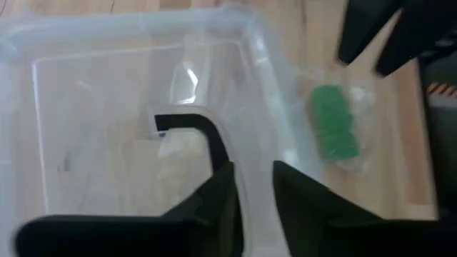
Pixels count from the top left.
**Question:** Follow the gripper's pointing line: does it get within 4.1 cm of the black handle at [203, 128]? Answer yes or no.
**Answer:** no

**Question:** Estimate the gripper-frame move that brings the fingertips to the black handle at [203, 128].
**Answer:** left by 4.5 cm, down by 4.7 cm and forward by 19.1 cm

